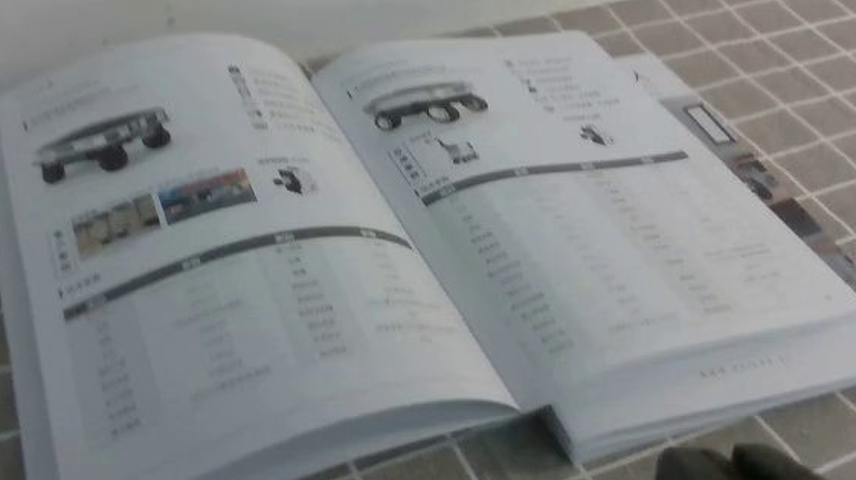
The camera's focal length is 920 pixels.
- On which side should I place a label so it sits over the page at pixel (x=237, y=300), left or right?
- Left
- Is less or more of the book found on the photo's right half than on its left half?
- Less
